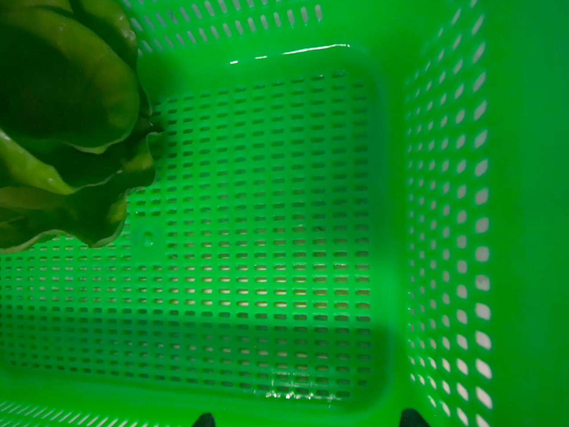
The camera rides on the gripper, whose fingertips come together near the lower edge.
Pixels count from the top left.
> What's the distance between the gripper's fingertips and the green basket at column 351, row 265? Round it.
Looks like 4 in.
